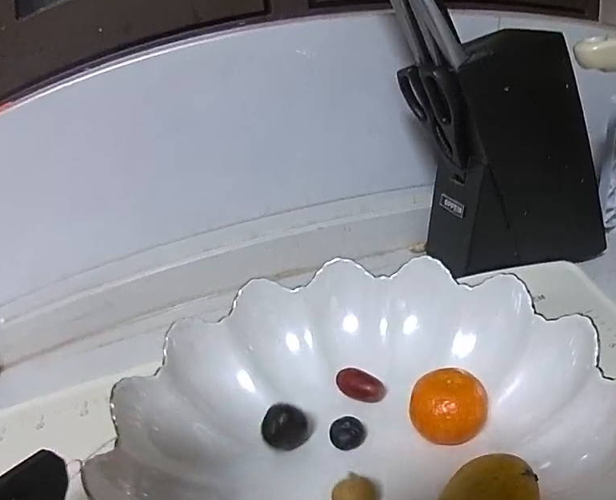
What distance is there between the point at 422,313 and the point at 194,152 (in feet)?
0.879

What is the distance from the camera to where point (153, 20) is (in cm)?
45.8

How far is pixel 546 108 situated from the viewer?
36.6 centimetres

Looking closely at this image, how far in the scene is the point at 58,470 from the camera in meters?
0.129

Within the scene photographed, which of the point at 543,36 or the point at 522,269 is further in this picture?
the point at 522,269

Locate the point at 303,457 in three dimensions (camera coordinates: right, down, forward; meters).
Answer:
(-0.006, 0.121, 0.276)

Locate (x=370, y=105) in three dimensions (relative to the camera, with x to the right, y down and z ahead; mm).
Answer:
(54, -144, 470)

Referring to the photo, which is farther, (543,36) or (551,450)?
(543,36)

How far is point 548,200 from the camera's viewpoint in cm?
40.4

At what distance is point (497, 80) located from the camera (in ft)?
1.154

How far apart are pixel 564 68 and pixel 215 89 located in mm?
299

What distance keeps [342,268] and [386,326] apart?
5.3 cm

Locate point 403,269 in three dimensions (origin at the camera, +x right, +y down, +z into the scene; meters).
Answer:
(0.066, 0.014, 0.341)

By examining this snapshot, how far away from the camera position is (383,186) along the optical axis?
19.93 inches

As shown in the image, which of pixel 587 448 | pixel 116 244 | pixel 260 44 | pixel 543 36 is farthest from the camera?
pixel 116 244

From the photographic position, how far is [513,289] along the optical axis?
0.964 feet

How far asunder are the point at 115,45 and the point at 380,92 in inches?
10.98

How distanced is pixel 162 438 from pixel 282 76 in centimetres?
32.4

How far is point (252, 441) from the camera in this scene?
294 mm

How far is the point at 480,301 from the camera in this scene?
307 mm

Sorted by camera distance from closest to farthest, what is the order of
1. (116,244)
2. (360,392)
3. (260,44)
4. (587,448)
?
(587,448) → (360,392) → (260,44) → (116,244)

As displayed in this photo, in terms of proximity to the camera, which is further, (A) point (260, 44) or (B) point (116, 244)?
(B) point (116, 244)

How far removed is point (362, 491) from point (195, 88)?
36.7 cm
